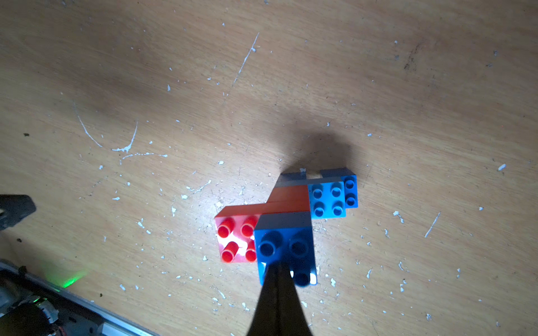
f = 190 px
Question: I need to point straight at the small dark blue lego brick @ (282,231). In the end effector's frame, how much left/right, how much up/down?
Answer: 0.4 centimetres right, 2.1 centimetres up

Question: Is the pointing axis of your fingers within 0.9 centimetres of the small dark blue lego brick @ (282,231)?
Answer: No

